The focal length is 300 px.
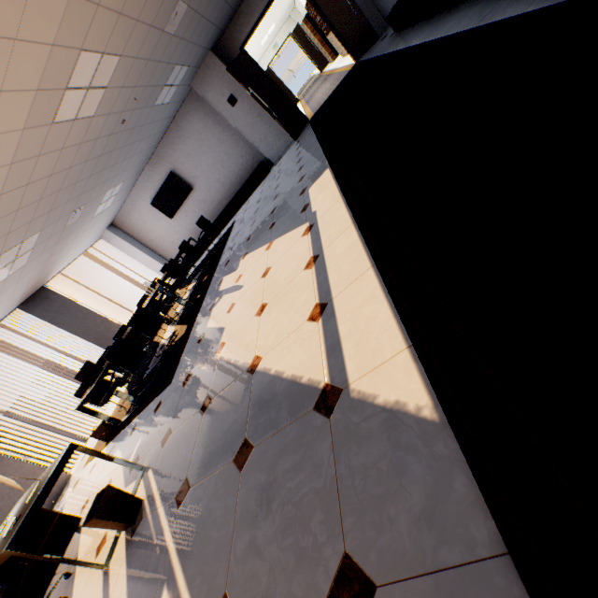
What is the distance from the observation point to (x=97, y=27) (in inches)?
134

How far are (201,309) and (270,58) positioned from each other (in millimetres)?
18071

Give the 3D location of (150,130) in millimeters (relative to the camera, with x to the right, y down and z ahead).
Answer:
(-3769, -4292, 7609)

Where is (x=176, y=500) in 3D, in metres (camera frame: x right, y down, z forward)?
(-0.92, 1.51, 2.24)

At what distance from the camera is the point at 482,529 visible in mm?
831

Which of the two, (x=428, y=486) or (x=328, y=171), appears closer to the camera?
(x=428, y=486)

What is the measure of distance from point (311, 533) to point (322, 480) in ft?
0.63

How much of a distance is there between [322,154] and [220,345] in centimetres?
360

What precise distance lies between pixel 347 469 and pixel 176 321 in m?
5.90

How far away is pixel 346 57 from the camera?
11438 mm

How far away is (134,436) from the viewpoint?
4.14m

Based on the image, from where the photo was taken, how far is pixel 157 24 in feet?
14.8

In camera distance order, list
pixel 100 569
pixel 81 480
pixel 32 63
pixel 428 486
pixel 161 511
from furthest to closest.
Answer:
pixel 81 480
pixel 32 63
pixel 100 569
pixel 161 511
pixel 428 486

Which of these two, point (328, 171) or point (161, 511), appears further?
point (328, 171)

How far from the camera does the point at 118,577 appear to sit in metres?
2.25

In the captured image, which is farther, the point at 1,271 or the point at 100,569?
the point at 1,271

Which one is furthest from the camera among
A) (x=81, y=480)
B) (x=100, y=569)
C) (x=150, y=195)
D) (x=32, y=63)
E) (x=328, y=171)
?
(x=150, y=195)

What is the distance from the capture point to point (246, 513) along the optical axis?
159 cm

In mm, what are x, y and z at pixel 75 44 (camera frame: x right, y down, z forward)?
(-2438, -2774, 3258)

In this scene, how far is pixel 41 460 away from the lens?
48781mm

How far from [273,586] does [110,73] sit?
5915 mm

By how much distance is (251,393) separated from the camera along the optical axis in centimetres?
227

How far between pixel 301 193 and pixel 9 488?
7.35 m
